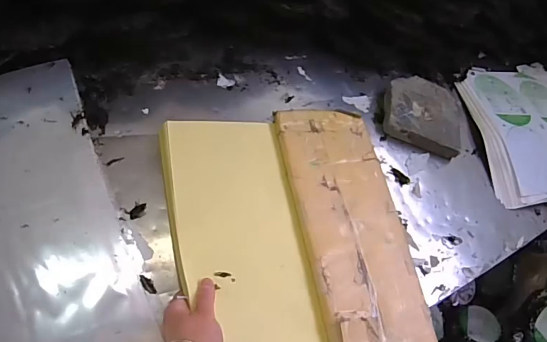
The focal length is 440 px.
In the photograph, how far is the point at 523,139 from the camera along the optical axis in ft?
2.73

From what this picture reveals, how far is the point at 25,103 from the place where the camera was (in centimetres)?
56.3

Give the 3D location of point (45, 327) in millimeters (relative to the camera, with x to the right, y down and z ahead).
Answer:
(-262, 177, 432)

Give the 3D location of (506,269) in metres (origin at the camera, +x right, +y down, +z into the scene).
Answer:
(0.843, 0.348, 1.402)

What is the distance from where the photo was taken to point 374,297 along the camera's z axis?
550mm

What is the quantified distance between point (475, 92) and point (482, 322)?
823mm

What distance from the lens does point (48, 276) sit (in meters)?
0.46

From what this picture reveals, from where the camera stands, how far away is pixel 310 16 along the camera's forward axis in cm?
71.2

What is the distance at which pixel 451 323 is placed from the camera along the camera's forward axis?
1297 mm

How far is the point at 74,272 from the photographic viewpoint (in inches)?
18.70

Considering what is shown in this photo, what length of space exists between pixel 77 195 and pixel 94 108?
0.14 meters

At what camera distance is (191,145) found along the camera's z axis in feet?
1.95

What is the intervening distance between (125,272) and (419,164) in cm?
51.6

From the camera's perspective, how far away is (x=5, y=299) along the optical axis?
430 millimetres

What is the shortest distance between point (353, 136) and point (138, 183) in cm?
33.1

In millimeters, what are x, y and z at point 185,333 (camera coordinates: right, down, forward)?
(-93, 170, 433)
